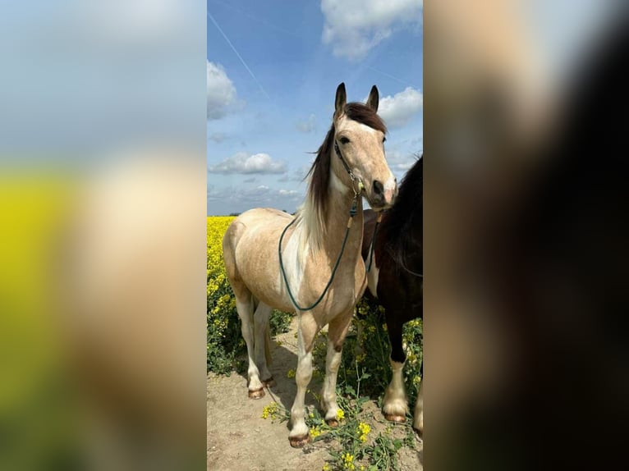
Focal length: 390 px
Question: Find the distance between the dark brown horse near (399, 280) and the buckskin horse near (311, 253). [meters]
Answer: About 0.54 m.

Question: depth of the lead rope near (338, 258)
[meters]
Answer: About 1.92 m.

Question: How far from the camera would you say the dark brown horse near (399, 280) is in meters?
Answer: About 2.15 m.

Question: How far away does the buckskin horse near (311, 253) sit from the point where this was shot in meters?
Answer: About 1.99 m.

